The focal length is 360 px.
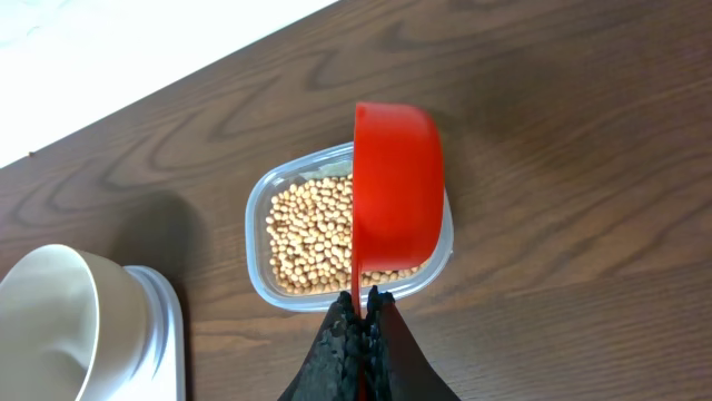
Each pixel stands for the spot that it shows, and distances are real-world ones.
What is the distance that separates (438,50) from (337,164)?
0.536 ft

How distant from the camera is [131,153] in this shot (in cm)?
48.4

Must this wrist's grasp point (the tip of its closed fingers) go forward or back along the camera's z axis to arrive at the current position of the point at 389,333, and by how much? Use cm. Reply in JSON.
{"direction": "back", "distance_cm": 2.4}

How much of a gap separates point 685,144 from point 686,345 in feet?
0.46

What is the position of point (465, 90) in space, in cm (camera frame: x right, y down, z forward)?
(10.4, -10.0, 33.2)

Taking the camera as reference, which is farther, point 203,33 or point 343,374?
point 203,33

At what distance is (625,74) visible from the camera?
0.940 feet

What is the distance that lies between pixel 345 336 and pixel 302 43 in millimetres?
402

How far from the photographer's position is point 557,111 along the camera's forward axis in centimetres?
29.8

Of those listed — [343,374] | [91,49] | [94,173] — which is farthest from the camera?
[94,173]

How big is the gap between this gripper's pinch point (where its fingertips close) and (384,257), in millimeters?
21

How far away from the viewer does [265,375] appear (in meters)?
0.34

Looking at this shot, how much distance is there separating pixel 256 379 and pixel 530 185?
0.988 ft

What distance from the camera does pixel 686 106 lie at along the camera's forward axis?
267 mm

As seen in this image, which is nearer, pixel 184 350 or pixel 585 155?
pixel 585 155

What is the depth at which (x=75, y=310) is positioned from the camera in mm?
387

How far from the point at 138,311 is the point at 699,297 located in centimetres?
44.6

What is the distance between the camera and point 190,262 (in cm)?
40.2

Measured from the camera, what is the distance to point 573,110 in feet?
0.96

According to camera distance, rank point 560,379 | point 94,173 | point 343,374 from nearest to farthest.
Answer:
point 343,374
point 560,379
point 94,173

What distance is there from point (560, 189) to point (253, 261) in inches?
9.82

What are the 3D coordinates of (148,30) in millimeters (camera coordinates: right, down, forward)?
(-228, -187, 399)

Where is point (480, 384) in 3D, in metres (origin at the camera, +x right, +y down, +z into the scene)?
(0.097, 0.141, 0.272)

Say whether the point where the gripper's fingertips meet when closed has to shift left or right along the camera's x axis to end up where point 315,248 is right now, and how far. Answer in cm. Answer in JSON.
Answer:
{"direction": "left", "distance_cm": 2.9}

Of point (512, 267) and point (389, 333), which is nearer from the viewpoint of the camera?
point (389, 333)

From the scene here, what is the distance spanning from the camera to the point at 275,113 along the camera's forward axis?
0.41 meters

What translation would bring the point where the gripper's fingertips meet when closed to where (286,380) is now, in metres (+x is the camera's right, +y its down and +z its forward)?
(-0.060, 0.131, 0.234)
